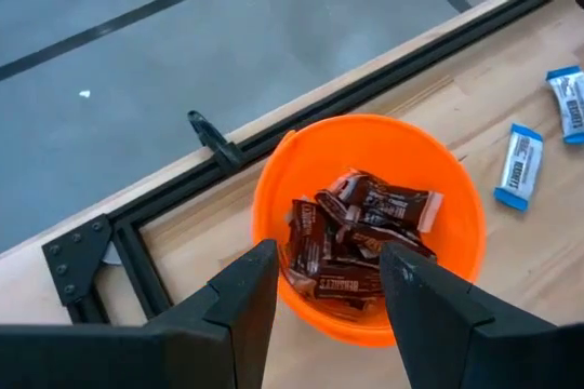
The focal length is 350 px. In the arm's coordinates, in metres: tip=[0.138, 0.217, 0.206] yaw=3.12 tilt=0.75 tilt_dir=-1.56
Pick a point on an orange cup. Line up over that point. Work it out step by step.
Orange cup: at (461, 233)
Spot straight below the gripper: (321, 310)
Offset right in the image ~ 0.095 m
Offset up in the image ~ 0.044 m
Image right, in the arm's axes = (cos(yaw), sin(yaw)) = (cos(3.12), sin(3.12)) = (-1.000, 0.022)
Image up, in the arm's axes = (-sin(yaw), cos(yaw)) = (-0.022, -1.000)
Move = offset right * image right + offset up * image up = 0.095 * (-1.000, 0.022) + 0.044 * (-0.022, -1.000) = (-0.096, -0.042) m
Target = tip + move = (0.138, 0.217) + (-0.096, -0.042) = (0.042, 0.175) m
Length of the move = sqrt((-0.096)**2 + (-0.042)**2) = 0.105 m
Lined up already (within 0.02 m)? 0.105 >= 0.02, so no
